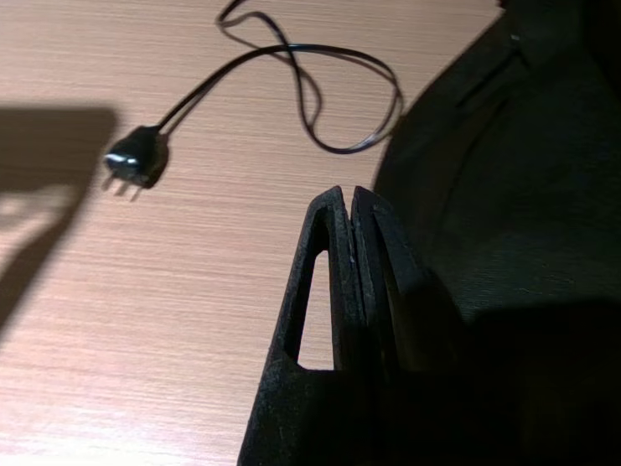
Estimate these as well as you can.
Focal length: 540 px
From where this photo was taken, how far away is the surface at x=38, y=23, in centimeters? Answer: Roughly 46.2cm from the viewpoint.
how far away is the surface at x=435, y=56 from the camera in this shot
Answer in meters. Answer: It's about 0.456m away.
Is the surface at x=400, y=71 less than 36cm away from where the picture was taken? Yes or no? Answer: no
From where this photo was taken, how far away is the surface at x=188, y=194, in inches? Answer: About 15.3in from the camera.
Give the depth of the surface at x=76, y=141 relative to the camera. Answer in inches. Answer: 16.0in or so.
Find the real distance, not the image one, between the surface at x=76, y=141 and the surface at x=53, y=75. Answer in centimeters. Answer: Looks like 7.3cm.
